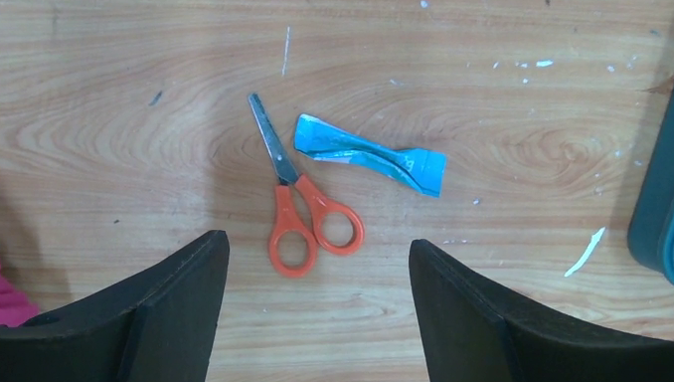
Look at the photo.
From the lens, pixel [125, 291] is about 9 cm away.
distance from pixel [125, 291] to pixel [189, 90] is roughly 13 cm
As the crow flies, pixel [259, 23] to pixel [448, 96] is 10 cm.
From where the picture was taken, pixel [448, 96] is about 22 cm away.
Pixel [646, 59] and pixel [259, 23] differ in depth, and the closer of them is pixel [259, 23].
